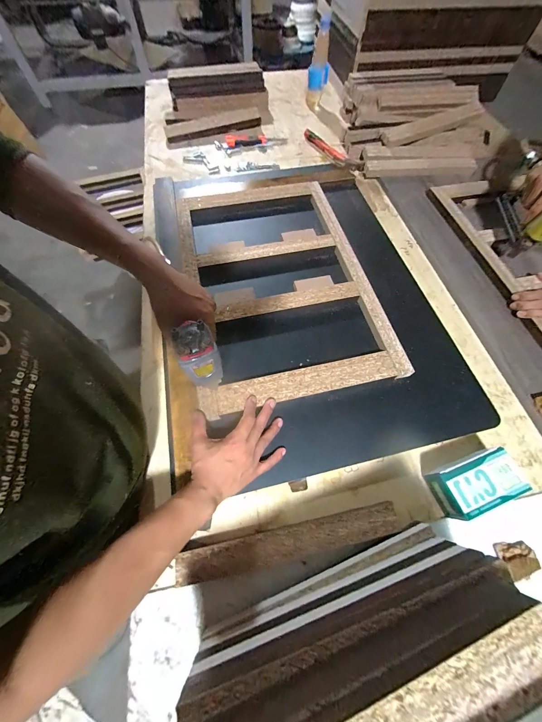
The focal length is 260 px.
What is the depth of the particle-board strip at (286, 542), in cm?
35.7
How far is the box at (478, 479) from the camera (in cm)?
38.1
